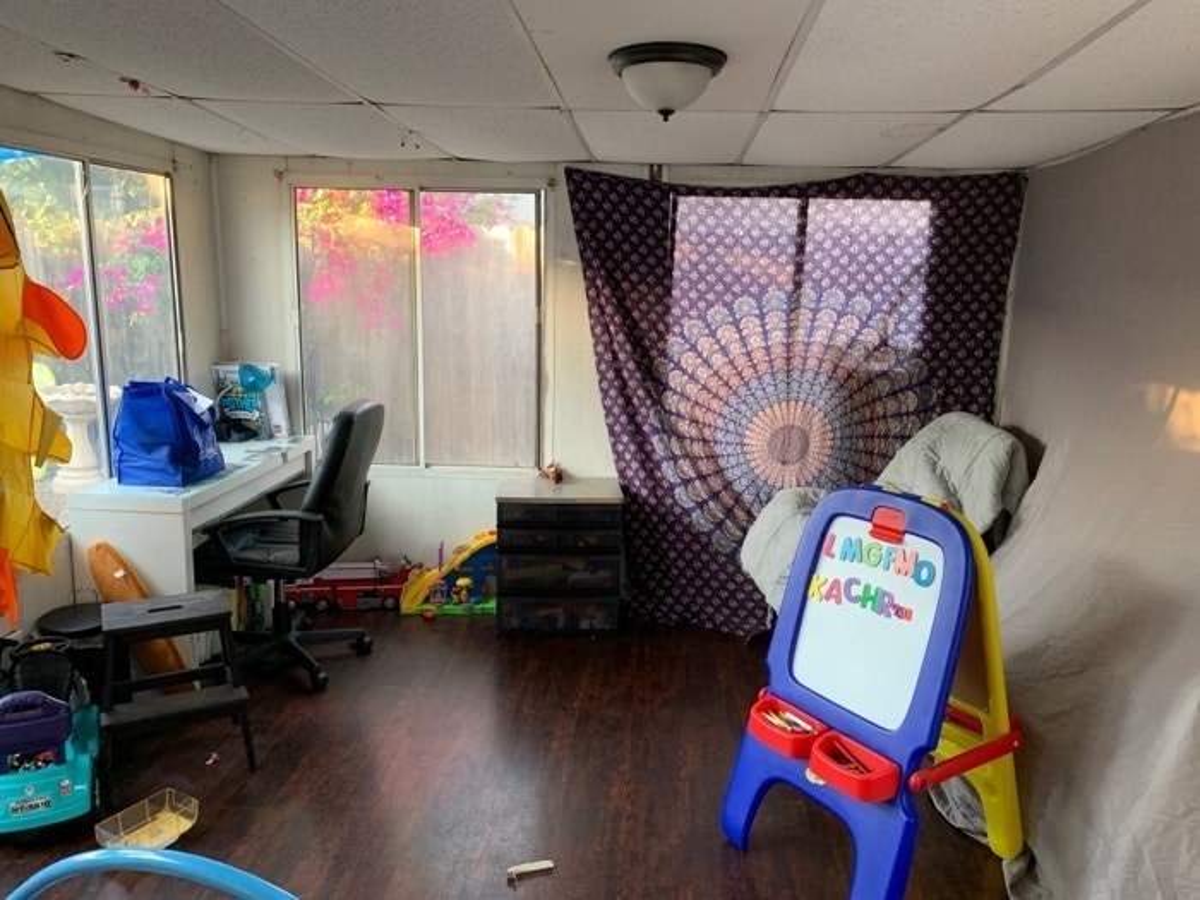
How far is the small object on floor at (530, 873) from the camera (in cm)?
234.6
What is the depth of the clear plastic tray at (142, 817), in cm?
251.8
